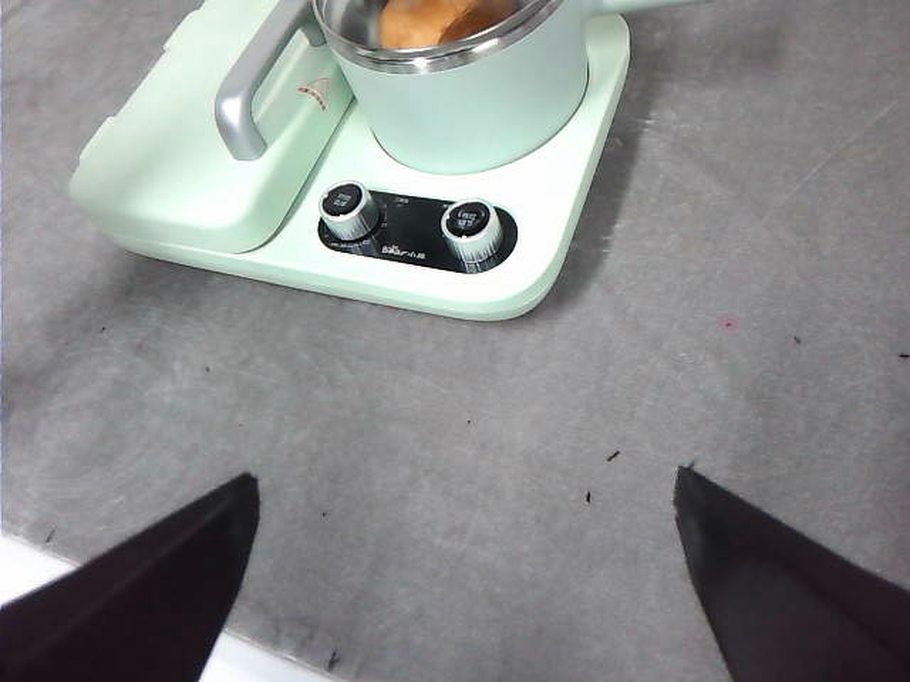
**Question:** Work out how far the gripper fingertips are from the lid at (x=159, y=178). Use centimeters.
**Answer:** 39.1

